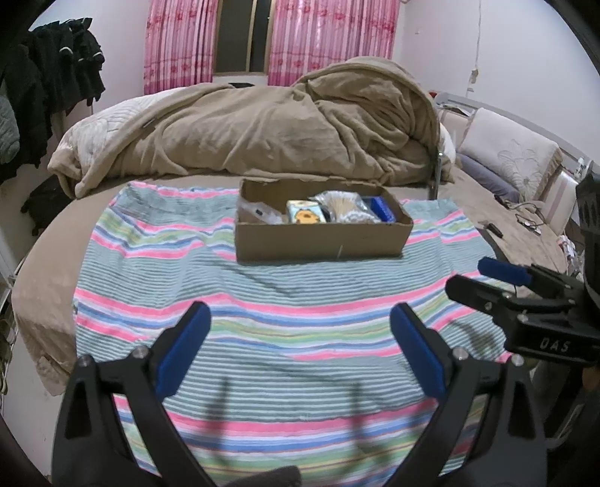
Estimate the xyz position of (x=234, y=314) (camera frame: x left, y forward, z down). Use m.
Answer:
(0.068, 0.231, 0.078)

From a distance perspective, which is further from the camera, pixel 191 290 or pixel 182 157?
pixel 182 157

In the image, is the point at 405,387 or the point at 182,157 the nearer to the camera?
the point at 405,387

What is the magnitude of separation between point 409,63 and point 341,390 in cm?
330.5

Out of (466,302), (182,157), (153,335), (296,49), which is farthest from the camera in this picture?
(296,49)

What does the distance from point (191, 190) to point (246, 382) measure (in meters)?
0.386

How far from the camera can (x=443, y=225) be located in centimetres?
47.3

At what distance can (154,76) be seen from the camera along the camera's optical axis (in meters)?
1.852

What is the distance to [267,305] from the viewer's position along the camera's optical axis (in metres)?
0.262

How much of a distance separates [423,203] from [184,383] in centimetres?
59.6

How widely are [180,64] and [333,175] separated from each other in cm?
275.5

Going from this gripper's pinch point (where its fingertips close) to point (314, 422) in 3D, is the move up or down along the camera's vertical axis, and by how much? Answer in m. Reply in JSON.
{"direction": "down", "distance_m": 0.106}

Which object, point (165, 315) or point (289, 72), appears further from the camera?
point (289, 72)

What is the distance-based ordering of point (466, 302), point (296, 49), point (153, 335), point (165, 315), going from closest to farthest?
point (466, 302), point (153, 335), point (165, 315), point (296, 49)

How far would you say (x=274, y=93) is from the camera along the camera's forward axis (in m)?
0.699

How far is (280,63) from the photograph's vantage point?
83.92 inches

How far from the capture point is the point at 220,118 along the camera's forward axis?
1.750 feet

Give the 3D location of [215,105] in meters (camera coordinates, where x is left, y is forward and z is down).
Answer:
(0.263, 0.602, -0.436)

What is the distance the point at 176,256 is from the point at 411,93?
0.737 m

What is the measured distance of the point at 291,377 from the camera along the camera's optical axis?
16.1cm

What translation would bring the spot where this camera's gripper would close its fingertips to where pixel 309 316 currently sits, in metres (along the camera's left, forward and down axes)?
(-0.014, 0.132, 0.054)

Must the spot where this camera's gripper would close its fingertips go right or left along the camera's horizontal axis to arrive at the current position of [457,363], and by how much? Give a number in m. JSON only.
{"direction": "right", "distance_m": 0.058}

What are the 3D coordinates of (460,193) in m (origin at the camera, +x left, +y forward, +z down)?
(-0.673, 0.764, -0.204)

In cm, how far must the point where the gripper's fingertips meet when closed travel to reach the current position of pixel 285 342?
11.4

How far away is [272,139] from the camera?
0.549 meters

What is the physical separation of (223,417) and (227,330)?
0.089 m

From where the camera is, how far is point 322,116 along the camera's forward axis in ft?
1.960
